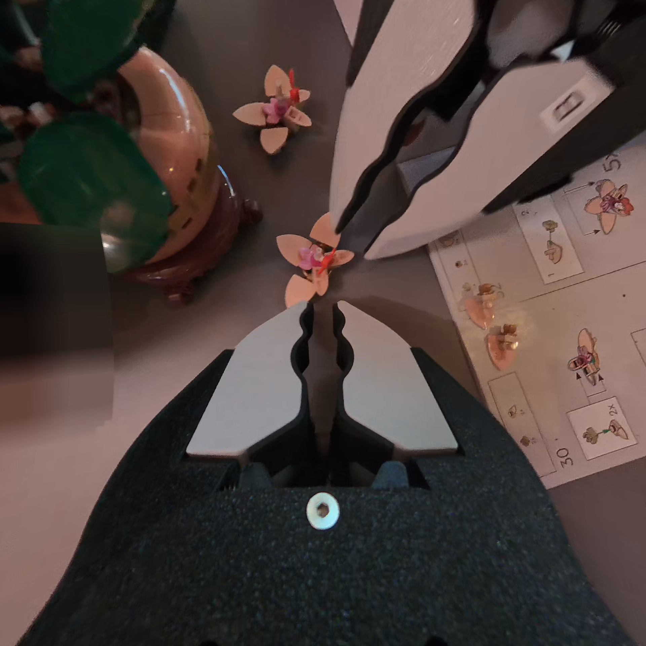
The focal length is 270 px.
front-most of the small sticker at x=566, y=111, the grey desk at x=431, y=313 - the small sticker
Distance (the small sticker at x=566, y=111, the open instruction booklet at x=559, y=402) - 13.8 centimetres
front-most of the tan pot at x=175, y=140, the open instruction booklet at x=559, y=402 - the tan pot
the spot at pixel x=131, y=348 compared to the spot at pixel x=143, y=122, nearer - the spot at pixel x=143, y=122
